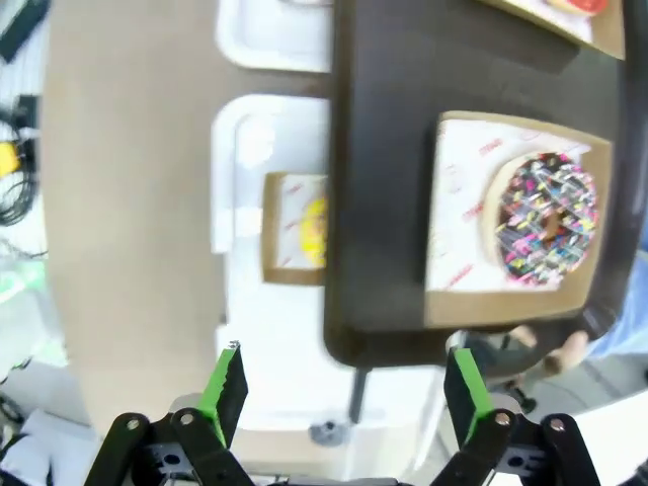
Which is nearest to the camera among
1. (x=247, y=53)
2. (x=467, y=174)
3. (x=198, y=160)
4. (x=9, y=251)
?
(x=467, y=174)

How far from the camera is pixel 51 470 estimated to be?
1.221 m

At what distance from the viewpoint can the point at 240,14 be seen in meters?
0.335

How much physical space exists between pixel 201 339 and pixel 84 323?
18.4 cm

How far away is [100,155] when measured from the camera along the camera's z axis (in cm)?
38.1

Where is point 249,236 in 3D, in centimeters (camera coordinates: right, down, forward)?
(-8.9, -1.8, 42.8)

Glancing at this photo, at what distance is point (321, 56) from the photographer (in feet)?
1.173

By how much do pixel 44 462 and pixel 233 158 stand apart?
6.416 ft

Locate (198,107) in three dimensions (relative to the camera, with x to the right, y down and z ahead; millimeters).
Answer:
(-143, -164, 381)

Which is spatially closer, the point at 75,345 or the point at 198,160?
the point at 198,160

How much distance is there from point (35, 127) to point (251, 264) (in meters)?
0.464

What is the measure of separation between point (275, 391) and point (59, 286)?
1.157 ft

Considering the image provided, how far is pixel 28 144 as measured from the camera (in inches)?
18.22

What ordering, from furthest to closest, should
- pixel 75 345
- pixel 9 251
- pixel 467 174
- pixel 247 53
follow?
pixel 9 251 → pixel 75 345 → pixel 247 53 → pixel 467 174

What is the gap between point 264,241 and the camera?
1.404 feet

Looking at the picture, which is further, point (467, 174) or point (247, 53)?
point (247, 53)

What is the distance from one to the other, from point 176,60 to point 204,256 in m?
0.241

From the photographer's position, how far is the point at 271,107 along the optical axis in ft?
1.209

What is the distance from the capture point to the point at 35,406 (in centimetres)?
150.4

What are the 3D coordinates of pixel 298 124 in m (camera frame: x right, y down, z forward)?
(-0.029, -0.139, 0.384)

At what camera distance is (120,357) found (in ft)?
1.561

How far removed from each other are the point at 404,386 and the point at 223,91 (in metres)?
0.483

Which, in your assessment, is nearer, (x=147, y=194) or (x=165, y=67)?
(x=165, y=67)
